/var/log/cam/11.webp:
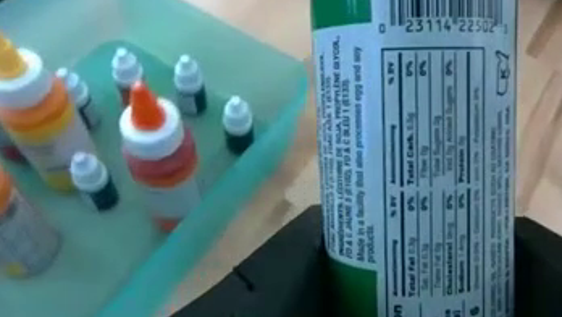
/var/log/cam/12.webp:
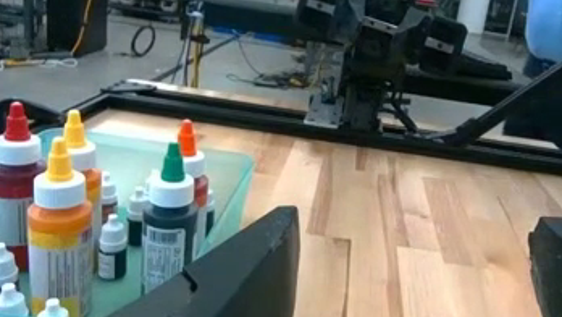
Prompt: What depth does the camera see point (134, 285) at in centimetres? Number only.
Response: 33.6

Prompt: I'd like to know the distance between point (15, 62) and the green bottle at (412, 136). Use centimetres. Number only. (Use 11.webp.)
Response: 24.6

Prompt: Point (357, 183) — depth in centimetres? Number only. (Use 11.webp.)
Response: 8.0

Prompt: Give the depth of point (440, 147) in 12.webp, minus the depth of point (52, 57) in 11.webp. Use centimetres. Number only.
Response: 17.7

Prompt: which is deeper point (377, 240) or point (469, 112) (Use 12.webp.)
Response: point (469, 112)

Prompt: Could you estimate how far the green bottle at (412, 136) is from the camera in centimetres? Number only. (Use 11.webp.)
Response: 7.5

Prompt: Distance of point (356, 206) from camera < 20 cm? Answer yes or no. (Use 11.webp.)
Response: Yes

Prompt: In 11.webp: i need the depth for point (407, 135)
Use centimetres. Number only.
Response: 7.5

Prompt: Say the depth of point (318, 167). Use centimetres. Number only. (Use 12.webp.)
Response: 48.8

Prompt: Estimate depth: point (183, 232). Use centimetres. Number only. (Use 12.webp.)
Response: 30.1

